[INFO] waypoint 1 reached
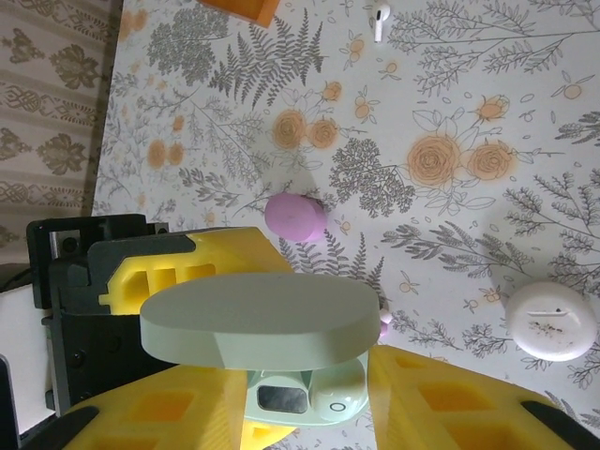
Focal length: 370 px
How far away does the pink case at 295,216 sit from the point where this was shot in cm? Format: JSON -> {"result_cm": 32.6}
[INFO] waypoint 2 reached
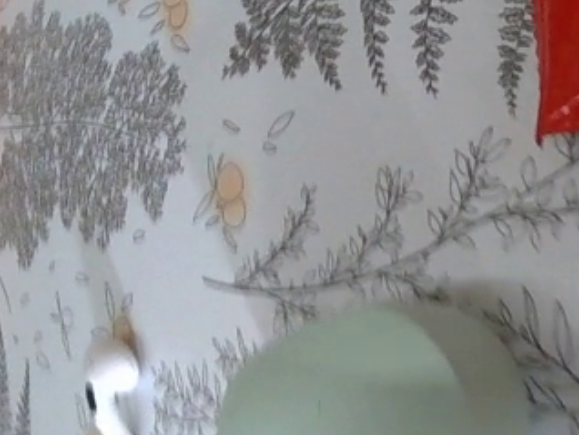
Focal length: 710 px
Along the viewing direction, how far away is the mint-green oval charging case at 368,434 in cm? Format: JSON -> {"result_cm": 11.2}
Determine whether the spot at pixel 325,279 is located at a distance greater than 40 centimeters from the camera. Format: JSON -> {"result": false}
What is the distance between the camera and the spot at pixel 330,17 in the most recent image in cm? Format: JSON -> {"result_cm": 15.7}
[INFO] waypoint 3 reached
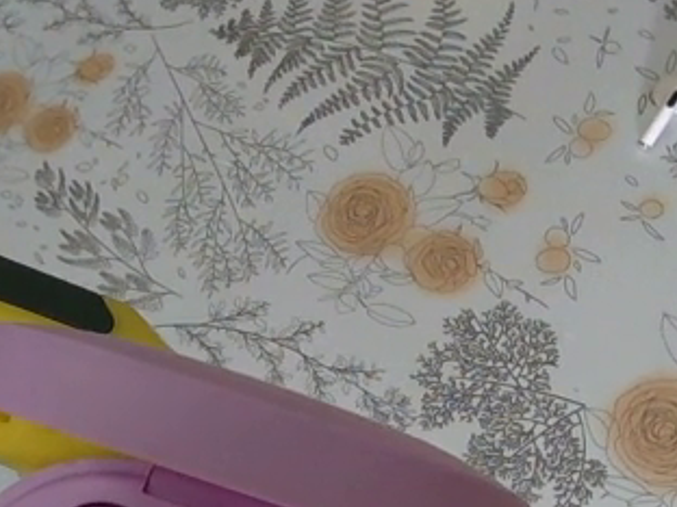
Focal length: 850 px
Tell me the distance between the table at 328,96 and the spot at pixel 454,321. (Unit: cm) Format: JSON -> {"result_cm": 12.8}
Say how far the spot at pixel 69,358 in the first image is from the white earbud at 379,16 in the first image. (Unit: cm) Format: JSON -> {"result_cm": 31.8}
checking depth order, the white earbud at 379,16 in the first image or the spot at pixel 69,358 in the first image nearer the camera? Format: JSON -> {"result": "spot at pixel 69,358 in the first image"}
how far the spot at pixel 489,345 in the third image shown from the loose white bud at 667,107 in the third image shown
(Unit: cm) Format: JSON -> {"result_cm": 11.7}
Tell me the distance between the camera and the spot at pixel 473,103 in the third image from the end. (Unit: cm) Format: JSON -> {"result_cm": 27.4}
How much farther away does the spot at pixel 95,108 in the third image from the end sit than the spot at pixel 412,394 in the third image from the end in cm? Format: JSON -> {"result_cm": 55.7}
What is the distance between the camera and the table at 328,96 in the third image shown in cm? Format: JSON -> {"result_cm": 39.7}
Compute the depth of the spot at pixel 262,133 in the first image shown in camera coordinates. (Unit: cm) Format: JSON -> {"result_cm": 38.7}
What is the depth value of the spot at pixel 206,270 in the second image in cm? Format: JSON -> {"result_cm": 18.5}
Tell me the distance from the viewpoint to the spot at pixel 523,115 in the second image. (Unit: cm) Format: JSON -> {"result_cm": 12.1}
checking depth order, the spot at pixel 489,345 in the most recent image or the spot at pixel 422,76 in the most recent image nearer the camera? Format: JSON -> {"result": "spot at pixel 489,345 in the most recent image"}
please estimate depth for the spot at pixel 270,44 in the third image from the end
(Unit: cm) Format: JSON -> {"result_cm": 38.4}
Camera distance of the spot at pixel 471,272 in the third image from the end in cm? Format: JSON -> {"result_cm": 27.2}
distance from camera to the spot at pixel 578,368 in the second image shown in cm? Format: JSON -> {"result_cm": 11.1}
